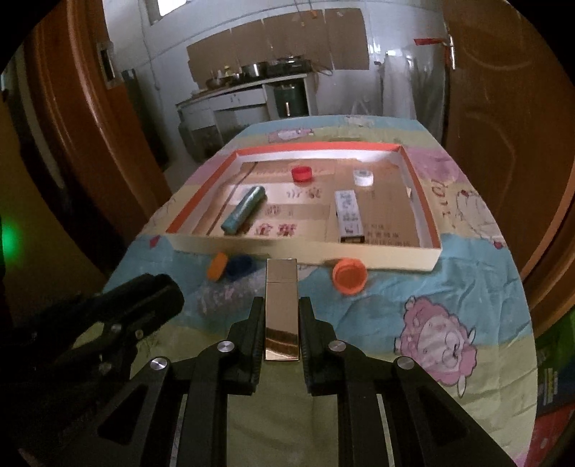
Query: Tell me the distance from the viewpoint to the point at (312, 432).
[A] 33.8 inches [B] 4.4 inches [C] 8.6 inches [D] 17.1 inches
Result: B
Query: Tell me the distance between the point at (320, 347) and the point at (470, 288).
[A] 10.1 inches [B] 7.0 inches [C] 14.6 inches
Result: B
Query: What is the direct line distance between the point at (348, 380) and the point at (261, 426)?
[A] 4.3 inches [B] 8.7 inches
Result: A
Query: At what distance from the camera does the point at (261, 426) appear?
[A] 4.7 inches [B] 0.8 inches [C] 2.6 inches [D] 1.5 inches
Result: A
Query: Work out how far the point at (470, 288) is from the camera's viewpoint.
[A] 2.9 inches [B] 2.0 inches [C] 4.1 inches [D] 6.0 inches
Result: D
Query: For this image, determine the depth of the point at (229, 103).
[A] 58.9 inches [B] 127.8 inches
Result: A
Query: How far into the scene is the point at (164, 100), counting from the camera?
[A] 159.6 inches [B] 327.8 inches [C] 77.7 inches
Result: C
